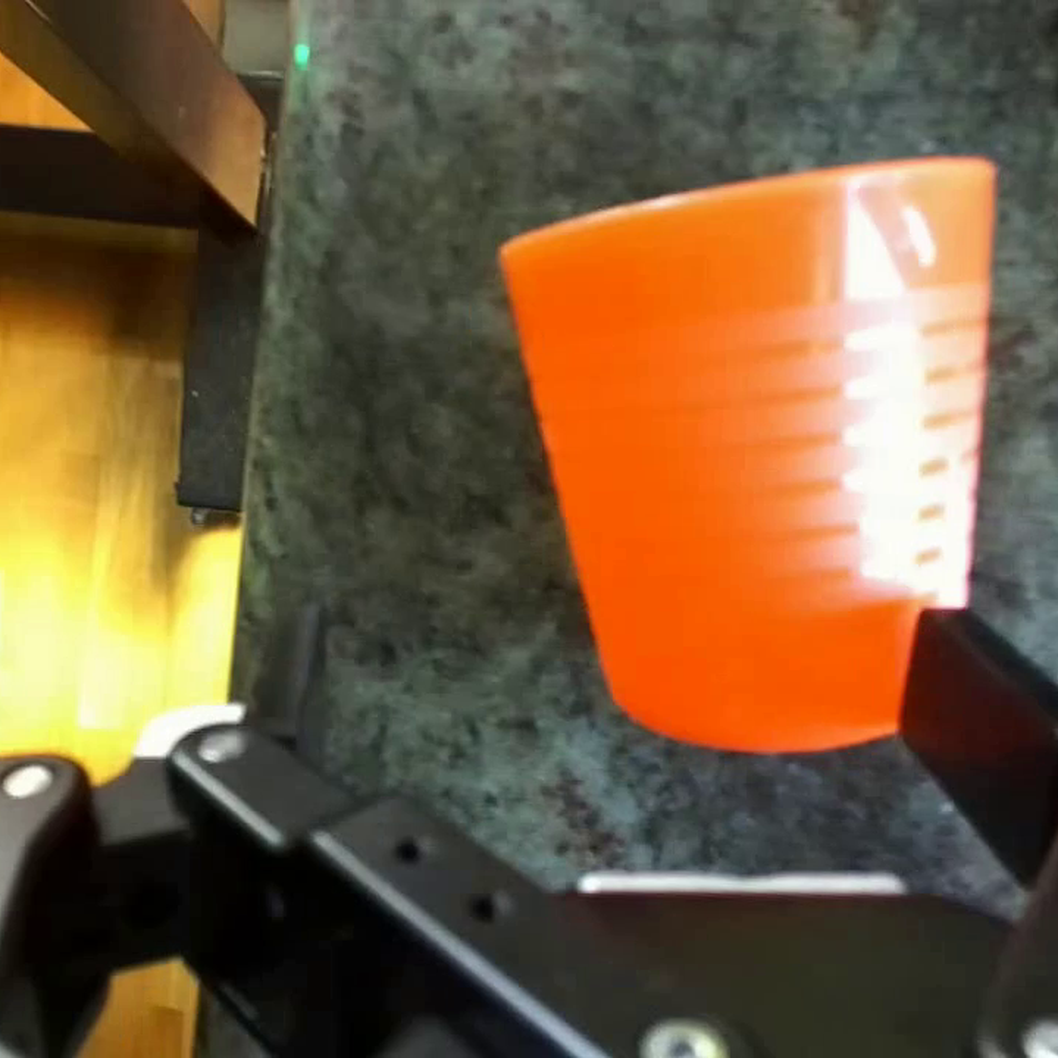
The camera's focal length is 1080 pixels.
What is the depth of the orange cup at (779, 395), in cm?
16.1
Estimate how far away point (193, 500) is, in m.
1.063
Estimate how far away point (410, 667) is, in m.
0.226
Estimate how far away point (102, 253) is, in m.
1.199
